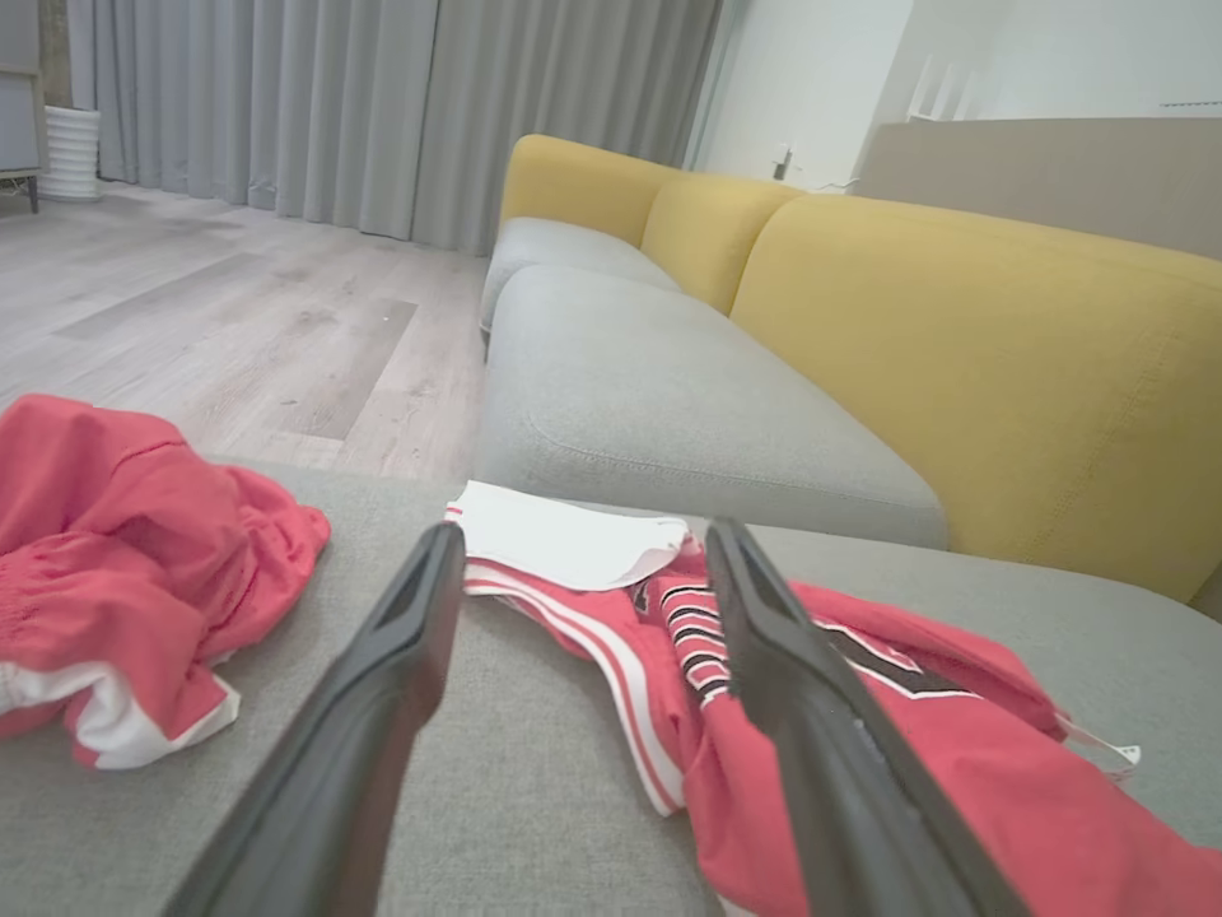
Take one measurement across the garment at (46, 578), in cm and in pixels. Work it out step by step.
Physical size ≈ 11.1 cm
Edges: (28, 729), (68, 400)
Apparent size = √((68 - 28)² + (729 - 400)²) = 331 px
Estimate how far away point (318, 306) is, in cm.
204.4
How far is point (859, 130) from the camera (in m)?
1.761
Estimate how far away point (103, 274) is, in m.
1.851
